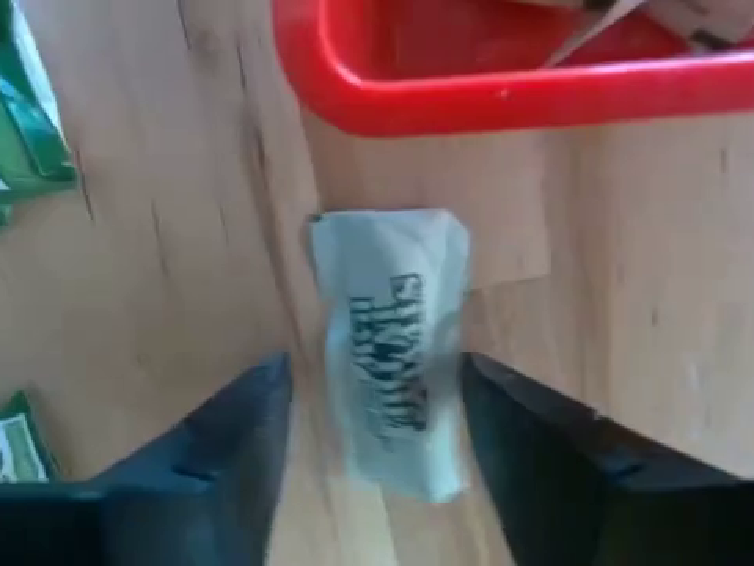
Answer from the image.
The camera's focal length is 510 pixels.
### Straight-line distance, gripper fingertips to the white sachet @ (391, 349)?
0.007 m

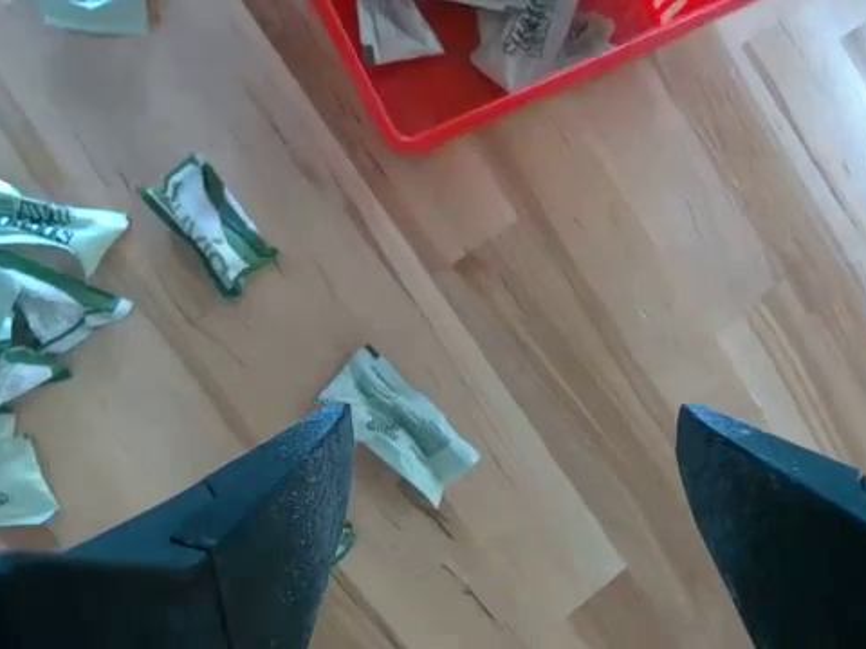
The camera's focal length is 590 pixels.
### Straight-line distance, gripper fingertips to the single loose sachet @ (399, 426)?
0.121 m

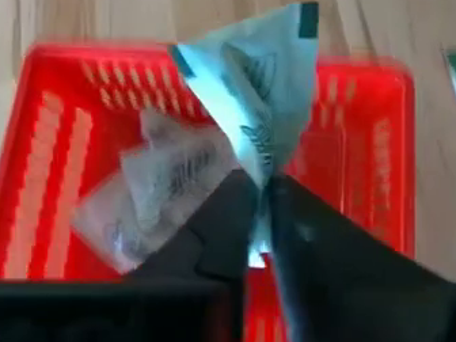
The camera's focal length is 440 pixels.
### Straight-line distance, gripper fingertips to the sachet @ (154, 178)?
0.095 m

